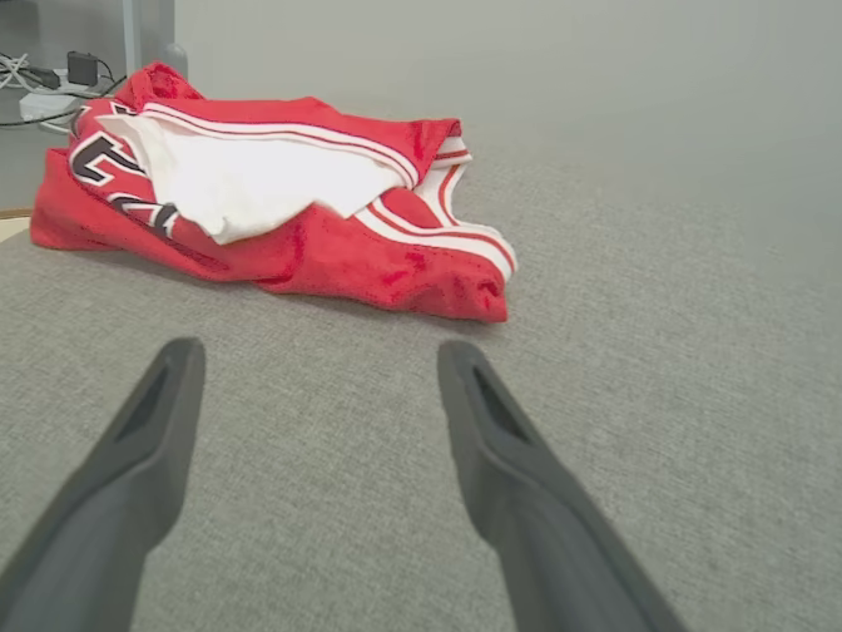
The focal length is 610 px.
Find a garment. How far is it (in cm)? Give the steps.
Position in the image: (285, 197)
Edge pixels: (64, 149), (497, 231)
Apparent size = √((497 − 64)² + (231 − 149)²) = 441 px
Actual size ≈ 19.6 cm
Depth = focal length × actual size ÷ apparent size = 610 × 19.6 ÷ 441 = 27.1 cm
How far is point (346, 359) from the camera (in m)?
0.23
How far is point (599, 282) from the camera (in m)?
0.29
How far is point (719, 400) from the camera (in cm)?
23.5
